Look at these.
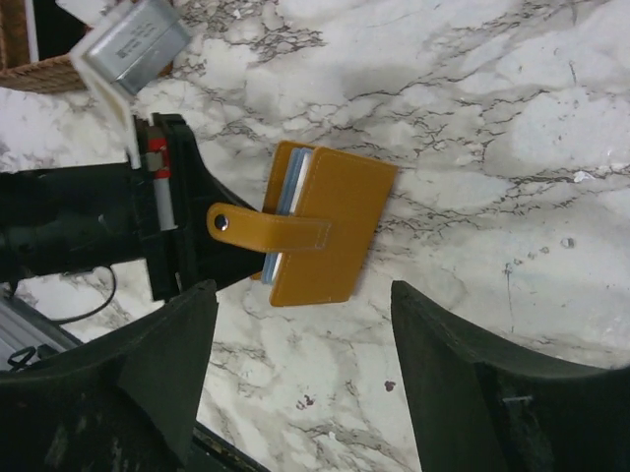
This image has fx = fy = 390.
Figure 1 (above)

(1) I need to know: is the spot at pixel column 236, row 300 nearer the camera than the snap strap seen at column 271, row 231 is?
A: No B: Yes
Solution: A
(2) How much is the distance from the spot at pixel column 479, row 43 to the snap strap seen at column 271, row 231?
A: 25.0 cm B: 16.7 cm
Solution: B
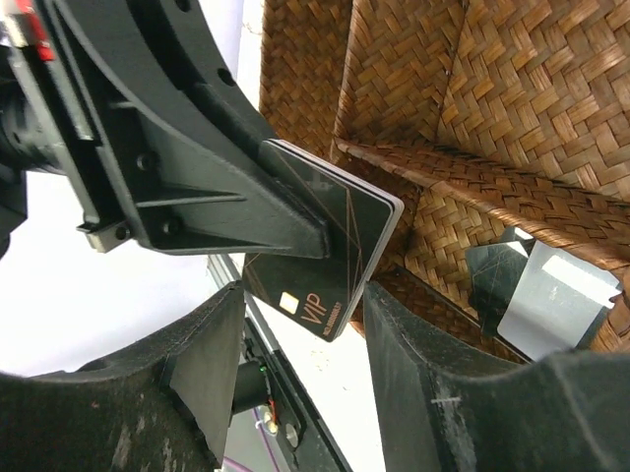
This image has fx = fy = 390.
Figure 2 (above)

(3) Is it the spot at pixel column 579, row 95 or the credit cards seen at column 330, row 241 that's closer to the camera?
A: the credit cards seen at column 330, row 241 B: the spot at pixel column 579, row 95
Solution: A
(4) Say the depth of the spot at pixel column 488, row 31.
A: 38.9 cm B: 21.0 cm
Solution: B
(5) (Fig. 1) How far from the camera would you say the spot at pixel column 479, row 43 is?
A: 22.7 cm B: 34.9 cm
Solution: A
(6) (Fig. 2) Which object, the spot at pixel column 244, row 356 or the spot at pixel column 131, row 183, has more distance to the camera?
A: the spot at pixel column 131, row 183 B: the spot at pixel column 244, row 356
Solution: B
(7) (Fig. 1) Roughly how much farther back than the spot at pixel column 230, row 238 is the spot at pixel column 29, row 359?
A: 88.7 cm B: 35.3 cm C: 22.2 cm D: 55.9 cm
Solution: B
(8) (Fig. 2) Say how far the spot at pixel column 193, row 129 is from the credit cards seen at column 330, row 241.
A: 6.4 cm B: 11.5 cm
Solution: A
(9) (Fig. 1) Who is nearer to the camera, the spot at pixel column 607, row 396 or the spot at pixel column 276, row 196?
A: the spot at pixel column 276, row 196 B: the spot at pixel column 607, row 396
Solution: B
